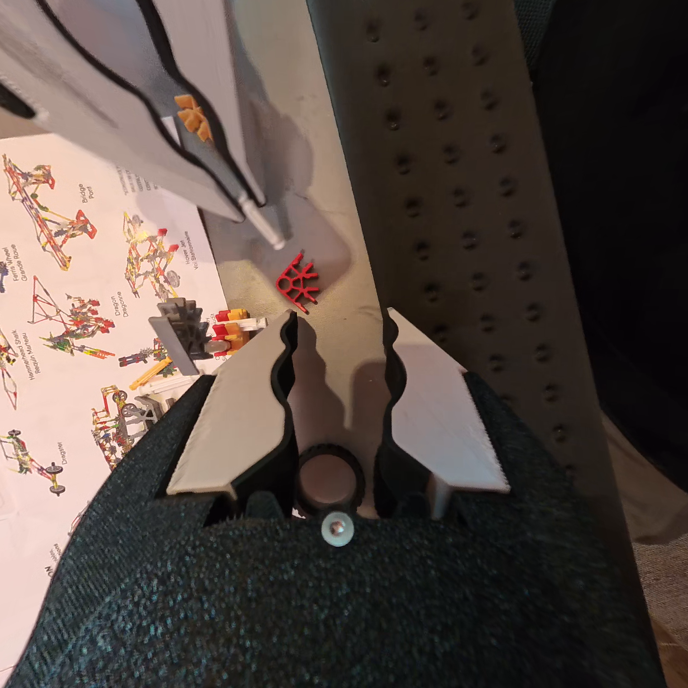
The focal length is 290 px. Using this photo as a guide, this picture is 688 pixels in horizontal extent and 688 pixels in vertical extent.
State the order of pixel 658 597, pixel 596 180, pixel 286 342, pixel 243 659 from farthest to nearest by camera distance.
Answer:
pixel 658 597, pixel 596 180, pixel 286 342, pixel 243 659

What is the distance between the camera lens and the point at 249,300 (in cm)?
16.5

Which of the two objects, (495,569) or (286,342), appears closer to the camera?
(495,569)

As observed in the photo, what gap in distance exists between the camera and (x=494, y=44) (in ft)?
0.465

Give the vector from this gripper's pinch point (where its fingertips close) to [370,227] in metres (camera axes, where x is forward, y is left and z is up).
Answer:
(0.003, -0.014, 0.047)

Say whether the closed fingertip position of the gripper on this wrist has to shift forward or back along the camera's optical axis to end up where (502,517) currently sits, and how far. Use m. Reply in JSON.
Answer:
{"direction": "back", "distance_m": 0.095}

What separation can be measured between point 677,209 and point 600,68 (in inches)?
2.98

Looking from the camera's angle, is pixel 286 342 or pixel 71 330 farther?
pixel 71 330

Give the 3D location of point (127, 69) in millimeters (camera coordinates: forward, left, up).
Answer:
(157, 118, 149)

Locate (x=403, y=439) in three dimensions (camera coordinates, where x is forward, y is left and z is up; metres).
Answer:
(0.072, -0.015, -0.024)

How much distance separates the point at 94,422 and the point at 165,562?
6.12 inches

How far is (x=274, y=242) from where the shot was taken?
146mm

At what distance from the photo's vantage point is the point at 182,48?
8.0 centimetres

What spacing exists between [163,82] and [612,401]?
36.4 centimetres

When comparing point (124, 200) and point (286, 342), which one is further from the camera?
point (124, 200)

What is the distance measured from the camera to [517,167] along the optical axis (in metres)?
0.145

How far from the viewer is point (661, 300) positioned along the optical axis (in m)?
0.150

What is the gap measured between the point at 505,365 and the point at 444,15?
6.89 inches

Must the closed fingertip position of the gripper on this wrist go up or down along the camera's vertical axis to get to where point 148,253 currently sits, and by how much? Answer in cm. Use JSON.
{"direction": "up", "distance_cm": 3.5}

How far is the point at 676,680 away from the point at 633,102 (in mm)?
725

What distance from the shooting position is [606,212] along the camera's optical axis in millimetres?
153

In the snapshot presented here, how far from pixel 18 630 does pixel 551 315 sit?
1.123 ft

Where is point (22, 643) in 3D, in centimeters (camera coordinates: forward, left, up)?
(16.5, 18.4, -17.1)

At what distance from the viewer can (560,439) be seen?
0.150 meters

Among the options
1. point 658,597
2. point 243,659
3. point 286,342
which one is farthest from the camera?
point 658,597

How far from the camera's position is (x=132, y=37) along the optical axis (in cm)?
15.6

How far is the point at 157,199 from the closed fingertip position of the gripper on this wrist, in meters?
0.121
